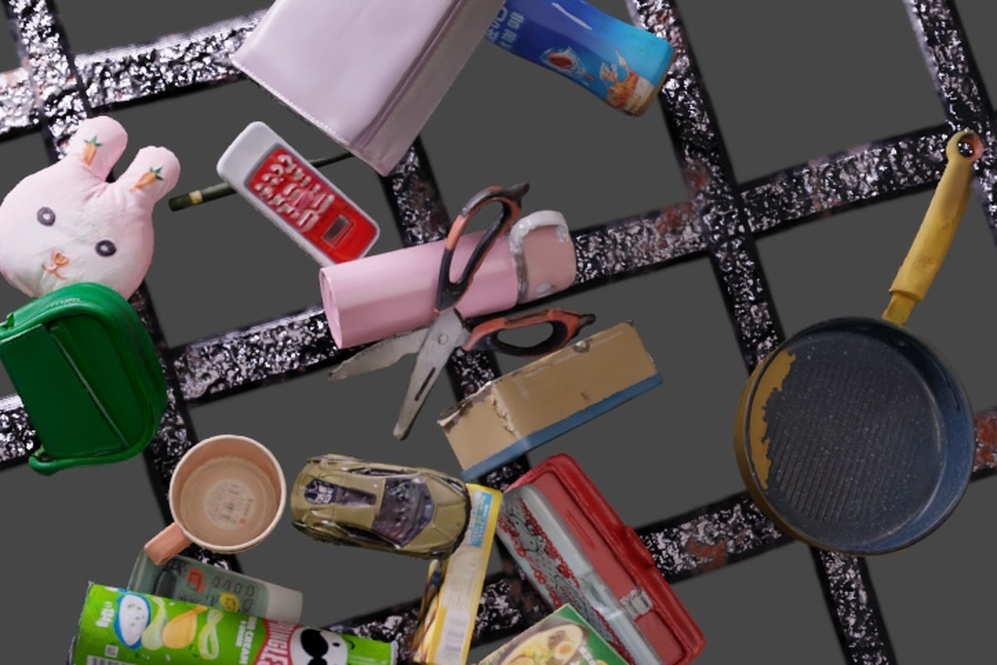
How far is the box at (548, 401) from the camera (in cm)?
96.7
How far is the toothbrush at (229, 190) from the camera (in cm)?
102.6
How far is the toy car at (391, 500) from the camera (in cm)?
96.2
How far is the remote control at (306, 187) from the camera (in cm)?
101.2
